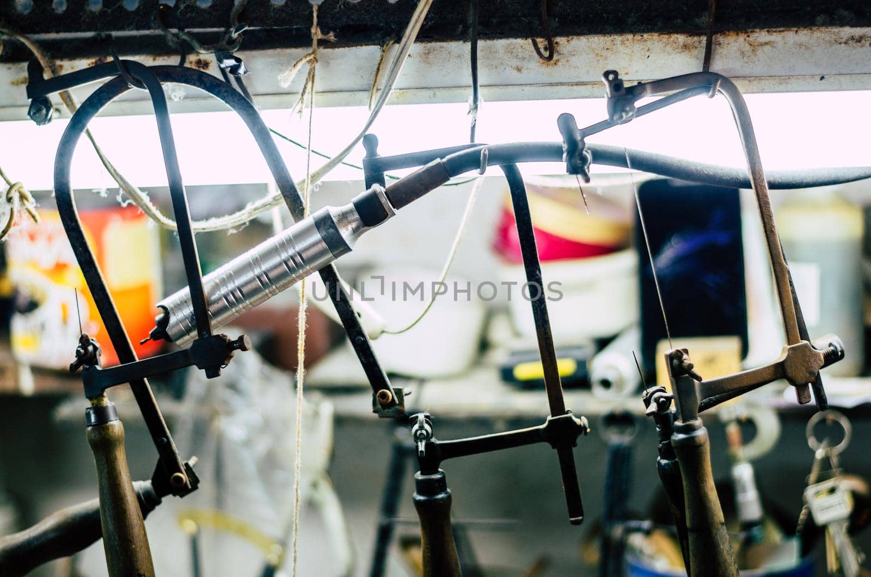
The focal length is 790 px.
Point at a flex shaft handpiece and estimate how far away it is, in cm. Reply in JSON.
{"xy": [274, 265], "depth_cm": 42.5}
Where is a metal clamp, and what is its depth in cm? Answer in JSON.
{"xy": [574, 147], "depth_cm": 43.8}
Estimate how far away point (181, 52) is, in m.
0.510
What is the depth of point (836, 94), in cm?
51.7
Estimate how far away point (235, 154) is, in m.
0.553
